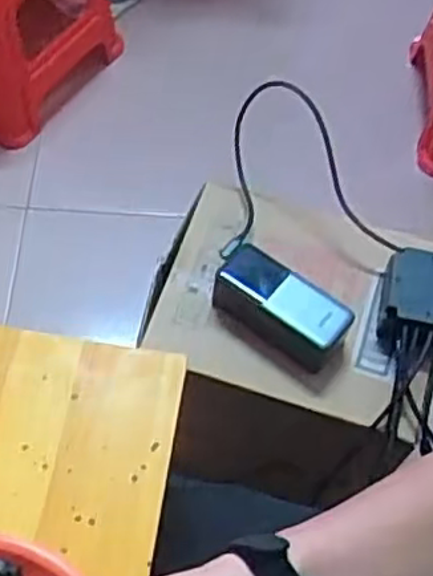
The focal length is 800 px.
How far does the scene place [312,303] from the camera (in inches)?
29.15

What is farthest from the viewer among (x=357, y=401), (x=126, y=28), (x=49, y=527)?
(x=126, y=28)

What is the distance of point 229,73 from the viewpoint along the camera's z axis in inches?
63.19

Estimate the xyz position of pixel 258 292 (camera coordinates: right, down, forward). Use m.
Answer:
(0.038, 0.005, 0.745)

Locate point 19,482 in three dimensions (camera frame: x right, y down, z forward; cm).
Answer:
(-13.0, 12.8, 51.2)

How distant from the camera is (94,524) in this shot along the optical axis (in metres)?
0.50

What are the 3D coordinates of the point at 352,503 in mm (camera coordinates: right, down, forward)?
(75, 119, 439)

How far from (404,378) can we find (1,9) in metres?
0.78

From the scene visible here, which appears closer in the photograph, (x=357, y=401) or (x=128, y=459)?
(x=128, y=459)

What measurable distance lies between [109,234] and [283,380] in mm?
526

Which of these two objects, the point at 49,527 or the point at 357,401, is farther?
the point at 357,401

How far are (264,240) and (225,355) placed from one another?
0.408 ft

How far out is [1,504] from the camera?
1.657ft

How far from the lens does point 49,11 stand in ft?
4.09

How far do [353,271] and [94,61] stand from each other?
2.304 feet

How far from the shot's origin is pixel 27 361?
0.55 metres

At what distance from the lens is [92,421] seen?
1.759 feet

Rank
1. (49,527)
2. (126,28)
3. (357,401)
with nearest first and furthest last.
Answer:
(49,527)
(357,401)
(126,28)

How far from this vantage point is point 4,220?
1254mm

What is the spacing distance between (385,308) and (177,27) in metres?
0.86

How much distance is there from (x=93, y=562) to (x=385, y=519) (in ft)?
0.60

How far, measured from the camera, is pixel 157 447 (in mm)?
527
